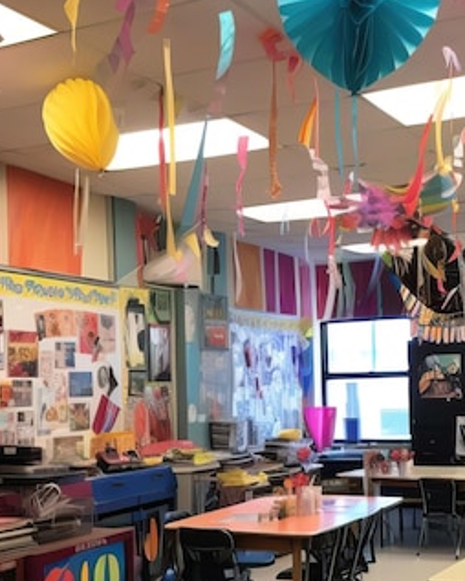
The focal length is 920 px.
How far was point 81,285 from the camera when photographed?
6.92m

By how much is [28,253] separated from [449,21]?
135 inches

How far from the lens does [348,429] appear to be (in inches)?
449

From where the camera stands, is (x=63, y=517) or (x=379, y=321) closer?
(x=63, y=517)

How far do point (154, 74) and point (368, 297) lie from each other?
7.00 m

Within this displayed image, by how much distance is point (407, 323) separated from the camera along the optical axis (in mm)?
11199

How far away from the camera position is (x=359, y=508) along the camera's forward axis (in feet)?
19.8

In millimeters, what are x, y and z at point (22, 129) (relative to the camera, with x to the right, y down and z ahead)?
(-1226, -932, 5505)

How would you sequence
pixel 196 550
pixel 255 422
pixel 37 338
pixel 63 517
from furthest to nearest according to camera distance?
pixel 255 422
pixel 37 338
pixel 196 550
pixel 63 517

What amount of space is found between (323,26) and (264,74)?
6.42 ft

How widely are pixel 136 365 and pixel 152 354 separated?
0.31 meters

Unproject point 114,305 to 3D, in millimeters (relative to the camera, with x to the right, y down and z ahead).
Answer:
(-937, 122, 7309)

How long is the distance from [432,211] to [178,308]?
10.6 feet

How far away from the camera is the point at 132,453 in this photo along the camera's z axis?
6.88m

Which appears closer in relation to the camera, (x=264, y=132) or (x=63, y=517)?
(x=63, y=517)

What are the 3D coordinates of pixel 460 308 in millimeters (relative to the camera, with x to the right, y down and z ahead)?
(2348, 195, 9444)

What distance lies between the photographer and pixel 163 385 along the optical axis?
795cm

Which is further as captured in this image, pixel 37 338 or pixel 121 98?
pixel 37 338

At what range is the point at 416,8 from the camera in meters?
2.78

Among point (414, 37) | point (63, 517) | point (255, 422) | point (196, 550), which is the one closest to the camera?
point (414, 37)

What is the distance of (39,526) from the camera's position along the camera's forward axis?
412 centimetres

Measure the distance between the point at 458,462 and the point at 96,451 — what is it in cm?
485

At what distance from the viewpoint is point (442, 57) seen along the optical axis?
4526mm
